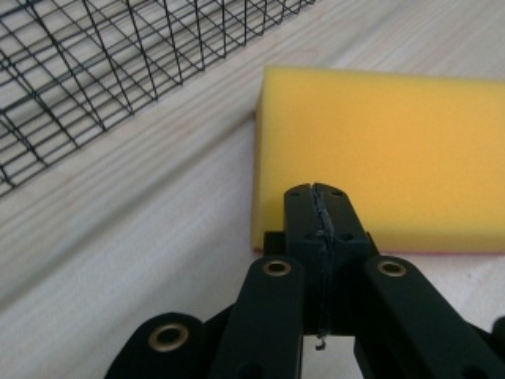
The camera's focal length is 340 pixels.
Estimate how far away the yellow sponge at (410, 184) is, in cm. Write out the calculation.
Actual span ≈ 7.5 cm
Endpoints: (409, 250), (414, 76)
Apparent span = √((414 - 409)² + (250 - 76)²) = 174 px
Distance from the camera = focal length · actual span / apparent span = 340 · 7.5 / 174 = 14.7 cm
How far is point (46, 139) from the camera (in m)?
0.144
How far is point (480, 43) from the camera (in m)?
0.199
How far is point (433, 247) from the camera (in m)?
0.135
